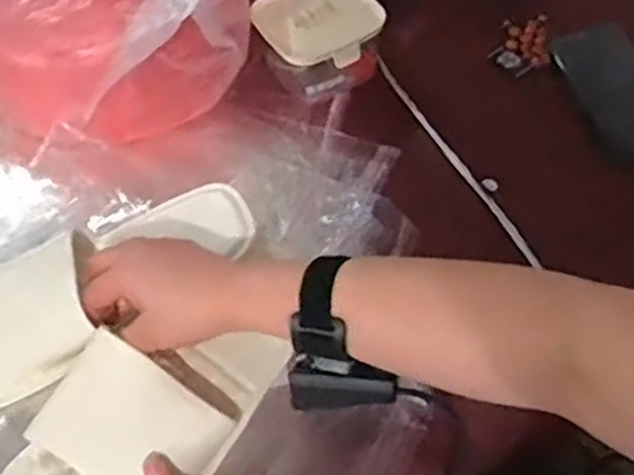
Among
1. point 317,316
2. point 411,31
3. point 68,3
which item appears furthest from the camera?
point 411,31

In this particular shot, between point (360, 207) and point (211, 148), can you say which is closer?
point (360, 207)

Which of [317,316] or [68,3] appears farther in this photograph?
[68,3]

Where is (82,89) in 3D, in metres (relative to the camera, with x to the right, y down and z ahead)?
(-0.204, -0.129, 0.648)

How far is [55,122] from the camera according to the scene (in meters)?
0.68

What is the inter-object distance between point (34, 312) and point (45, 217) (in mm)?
102

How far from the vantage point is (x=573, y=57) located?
0.77m

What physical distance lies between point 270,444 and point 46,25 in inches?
14.91

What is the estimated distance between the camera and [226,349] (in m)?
0.57

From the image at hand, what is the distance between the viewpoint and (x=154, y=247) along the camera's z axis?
1.808ft

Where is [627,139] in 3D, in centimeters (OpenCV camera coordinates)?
(28.9, -9.2, 71.0)

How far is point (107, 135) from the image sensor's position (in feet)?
2.26

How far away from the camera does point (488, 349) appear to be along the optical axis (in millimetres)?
419

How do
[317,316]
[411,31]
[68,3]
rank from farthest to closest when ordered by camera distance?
[411,31]
[68,3]
[317,316]

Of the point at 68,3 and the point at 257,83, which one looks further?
the point at 257,83

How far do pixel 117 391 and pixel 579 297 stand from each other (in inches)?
12.00

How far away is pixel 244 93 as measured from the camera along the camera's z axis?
75.9 centimetres

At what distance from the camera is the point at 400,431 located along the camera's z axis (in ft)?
1.77

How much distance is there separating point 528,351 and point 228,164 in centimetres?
36.5

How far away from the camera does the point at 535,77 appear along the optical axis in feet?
2.51

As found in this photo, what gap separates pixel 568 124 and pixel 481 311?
38.7 centimetres

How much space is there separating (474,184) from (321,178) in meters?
0.13

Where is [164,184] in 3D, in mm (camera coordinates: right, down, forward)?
(-134, -47, 664)
